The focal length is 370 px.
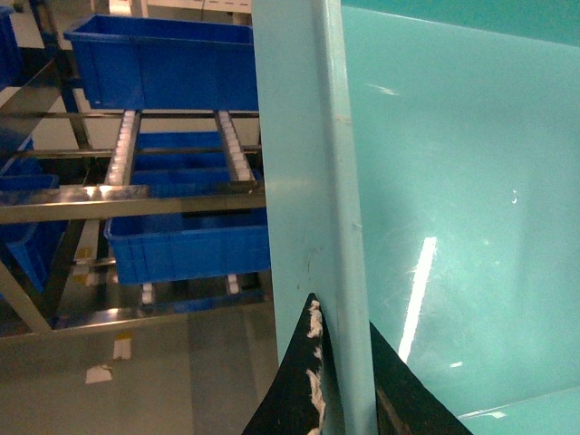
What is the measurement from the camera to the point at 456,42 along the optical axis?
0.674ft

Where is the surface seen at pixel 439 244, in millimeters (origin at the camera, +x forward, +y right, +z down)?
(186, 72, 11)

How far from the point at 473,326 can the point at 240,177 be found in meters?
0.548

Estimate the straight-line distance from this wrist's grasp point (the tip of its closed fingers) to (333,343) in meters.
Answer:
0.024

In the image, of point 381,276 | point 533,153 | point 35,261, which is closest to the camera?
point 381,276

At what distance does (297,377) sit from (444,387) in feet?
0.458

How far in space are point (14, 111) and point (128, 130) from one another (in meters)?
0.224

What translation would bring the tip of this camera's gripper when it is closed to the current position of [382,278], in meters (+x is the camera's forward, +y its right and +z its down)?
(0.073, 0.032, 0.004)

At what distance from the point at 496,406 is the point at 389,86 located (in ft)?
0.561

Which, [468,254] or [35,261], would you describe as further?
[35,261]

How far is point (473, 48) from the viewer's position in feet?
0.684

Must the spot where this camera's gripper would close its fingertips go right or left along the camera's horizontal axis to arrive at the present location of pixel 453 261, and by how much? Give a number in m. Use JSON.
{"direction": "right", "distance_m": 0.071}

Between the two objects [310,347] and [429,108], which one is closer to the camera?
[310,347]

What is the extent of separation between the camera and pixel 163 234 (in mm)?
854

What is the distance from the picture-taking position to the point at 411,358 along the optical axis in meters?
0.172

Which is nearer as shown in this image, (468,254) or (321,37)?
(321,37)

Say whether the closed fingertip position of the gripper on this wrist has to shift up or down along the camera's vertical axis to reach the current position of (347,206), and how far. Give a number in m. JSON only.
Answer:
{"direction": "up", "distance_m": 0.026}

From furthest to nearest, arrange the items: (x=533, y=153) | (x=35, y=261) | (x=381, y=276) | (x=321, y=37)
(x=35, y=261)
(x=533, y=153)
(x=381, y=276)
(x=321, y=37)

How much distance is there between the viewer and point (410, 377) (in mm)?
67

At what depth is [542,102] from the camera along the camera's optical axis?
222 millimetres

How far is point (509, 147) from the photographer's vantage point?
210 mm

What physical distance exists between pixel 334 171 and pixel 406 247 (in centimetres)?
12.5

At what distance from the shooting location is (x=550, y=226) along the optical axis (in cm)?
21.3

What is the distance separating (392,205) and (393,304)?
0.048 metres

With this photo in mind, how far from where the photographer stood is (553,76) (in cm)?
22.6

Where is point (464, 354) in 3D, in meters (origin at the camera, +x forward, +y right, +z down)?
(0.180, 0.083, 0.066)

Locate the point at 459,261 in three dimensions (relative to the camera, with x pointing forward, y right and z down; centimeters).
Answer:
(18.8, 8.4, 2.0)
